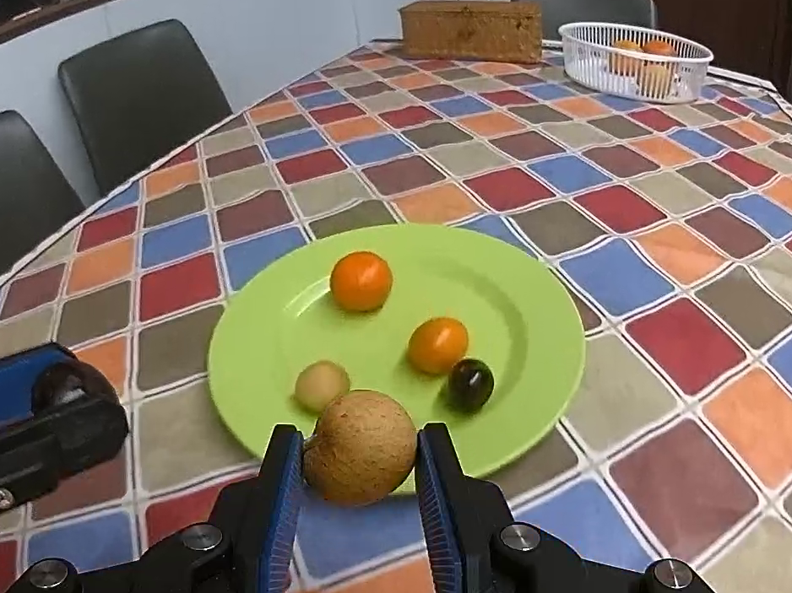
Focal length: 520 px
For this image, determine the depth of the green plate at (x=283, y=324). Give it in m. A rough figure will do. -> 0.33 m
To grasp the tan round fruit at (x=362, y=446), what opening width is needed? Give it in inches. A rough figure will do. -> 1 in
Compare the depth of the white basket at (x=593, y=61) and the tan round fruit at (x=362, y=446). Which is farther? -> the white basket
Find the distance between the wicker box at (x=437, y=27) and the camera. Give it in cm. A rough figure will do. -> 83 cm
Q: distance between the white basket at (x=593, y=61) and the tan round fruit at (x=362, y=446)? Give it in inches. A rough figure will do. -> 29 in
